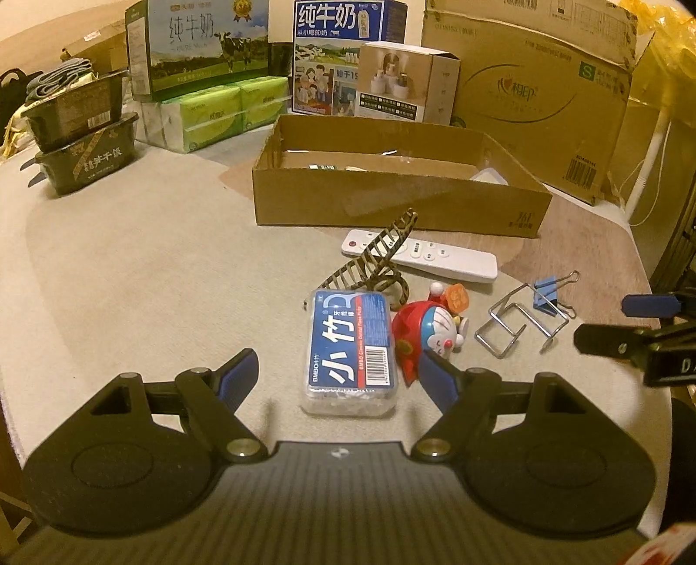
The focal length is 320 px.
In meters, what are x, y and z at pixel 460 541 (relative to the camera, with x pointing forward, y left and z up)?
(0.035, -0.019, -0.041)

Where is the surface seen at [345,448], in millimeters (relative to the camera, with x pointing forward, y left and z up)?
(60, -1, -36)

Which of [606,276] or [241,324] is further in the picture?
[606,276]

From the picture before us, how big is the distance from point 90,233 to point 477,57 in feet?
2.155

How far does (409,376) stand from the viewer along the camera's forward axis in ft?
0.667

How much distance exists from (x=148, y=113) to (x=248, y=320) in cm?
50.1

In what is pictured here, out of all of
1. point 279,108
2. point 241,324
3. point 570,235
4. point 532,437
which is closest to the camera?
point 532,437

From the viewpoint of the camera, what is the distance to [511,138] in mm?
497

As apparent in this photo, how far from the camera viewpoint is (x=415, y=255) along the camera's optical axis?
284 mm

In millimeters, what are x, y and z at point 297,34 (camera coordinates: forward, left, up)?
(553, 89, 516)

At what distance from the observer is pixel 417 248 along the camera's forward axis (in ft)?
0.959

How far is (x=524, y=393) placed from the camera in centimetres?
8.3

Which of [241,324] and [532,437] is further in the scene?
[241,324]

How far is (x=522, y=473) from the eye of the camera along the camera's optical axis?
0.046 meters

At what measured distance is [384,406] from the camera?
0.177m

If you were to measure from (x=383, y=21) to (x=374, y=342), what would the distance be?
22.34 inches

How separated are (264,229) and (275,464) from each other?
0.953 feet

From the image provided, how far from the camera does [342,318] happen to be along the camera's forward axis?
203mm

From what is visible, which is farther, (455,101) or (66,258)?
(455,101)

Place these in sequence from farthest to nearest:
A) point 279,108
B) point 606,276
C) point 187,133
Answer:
point 279,108, point 187,133, point 606,276

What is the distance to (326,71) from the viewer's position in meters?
0.577

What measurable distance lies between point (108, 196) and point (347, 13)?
1.742 ft

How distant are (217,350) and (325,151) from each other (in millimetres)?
372
